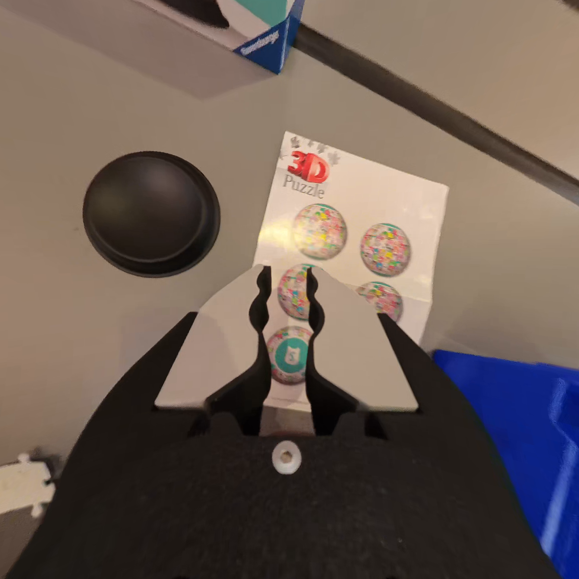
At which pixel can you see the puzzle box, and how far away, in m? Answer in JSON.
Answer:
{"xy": [250, 34], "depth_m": 0.170}

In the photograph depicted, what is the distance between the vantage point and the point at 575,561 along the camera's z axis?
0.213 m

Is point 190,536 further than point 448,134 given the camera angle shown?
No

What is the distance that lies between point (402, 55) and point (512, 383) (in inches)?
10.49

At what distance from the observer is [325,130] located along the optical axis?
0.199 meters

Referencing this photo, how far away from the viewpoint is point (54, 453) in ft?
0.532

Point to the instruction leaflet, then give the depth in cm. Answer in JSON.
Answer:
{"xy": [360, 219], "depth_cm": 20.2}

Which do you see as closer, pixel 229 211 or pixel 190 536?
pixel 190 536

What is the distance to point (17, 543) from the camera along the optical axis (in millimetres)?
157

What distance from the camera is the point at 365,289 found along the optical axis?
20.0 cm

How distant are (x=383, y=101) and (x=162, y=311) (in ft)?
0.816

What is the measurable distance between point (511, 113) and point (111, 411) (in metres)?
0.358

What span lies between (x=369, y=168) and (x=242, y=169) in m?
0.105

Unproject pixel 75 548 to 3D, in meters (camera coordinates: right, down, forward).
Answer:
(-0.034, 0.041, 0.038)

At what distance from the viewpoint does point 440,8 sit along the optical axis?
0.217 meters

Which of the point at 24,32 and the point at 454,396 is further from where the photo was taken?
the point at 24,32

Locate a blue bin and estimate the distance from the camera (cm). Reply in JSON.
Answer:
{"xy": [517, 454], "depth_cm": 11.9}

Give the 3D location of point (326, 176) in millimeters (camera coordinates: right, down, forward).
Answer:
(30, -92, 198)

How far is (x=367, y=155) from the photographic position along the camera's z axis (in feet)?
0.669

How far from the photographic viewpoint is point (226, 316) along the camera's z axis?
9.0 centimetres
